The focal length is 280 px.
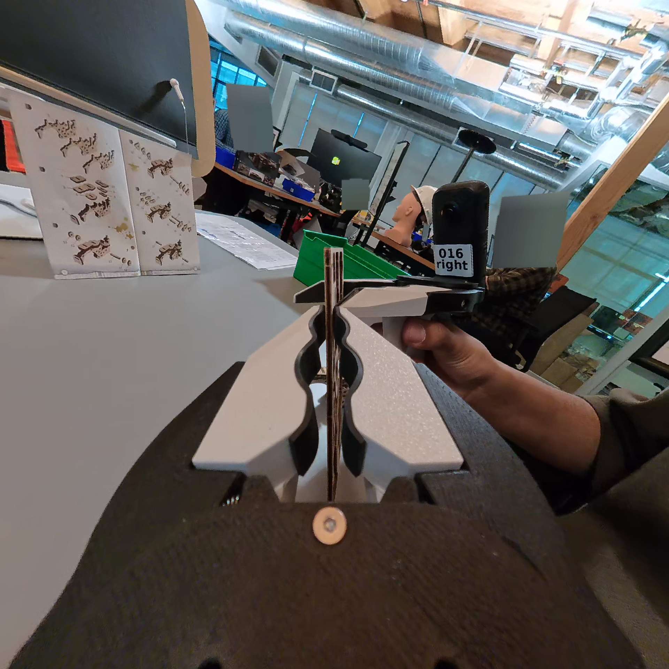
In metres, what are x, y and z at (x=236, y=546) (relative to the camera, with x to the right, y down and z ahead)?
(-0.017, 0.036, 0.047)

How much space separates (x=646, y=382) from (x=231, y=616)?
5.641 metres

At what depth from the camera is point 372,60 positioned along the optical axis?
14.823 feet

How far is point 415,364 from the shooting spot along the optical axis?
9.4cm

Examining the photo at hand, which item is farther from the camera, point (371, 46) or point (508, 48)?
point (371, 46)

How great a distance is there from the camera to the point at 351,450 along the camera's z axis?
0.075 meters

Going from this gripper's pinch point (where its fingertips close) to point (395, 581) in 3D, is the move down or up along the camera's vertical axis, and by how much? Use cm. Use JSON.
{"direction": "down", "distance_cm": 5.3}

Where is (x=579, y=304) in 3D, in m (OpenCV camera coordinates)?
(1.669, -0.203, 1.911)

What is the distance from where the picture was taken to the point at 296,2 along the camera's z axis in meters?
4.186

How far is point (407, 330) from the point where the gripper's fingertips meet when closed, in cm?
7.0

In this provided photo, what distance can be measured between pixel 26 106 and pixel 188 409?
1.229 ft

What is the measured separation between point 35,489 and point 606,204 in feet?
10.497

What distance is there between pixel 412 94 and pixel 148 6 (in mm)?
5750

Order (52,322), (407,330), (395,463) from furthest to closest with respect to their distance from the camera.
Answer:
(52,322)
(407,330)
(395,463)

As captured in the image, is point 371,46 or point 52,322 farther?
point 371,46

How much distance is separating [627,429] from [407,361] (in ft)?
1.218

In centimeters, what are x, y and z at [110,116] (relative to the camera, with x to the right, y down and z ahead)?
(-25.4, -24.8, 31.9)

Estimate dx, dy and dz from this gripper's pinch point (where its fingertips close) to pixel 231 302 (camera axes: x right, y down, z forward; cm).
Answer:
(-14.9, -3.2, 25.3)

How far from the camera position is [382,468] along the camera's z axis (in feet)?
0.227

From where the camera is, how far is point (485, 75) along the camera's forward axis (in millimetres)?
3661

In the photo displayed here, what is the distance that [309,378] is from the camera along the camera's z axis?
0.109 meters

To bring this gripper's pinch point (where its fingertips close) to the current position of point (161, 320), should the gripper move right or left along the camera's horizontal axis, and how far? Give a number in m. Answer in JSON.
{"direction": "left", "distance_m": 0.188}

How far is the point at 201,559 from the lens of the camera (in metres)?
0.046

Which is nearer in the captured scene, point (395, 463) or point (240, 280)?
point (395, 463)

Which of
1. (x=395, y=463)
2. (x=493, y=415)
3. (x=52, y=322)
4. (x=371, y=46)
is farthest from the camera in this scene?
(x=371, y=46)

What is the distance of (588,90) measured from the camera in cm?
334.6

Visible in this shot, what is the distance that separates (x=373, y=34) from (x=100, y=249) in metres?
5.561
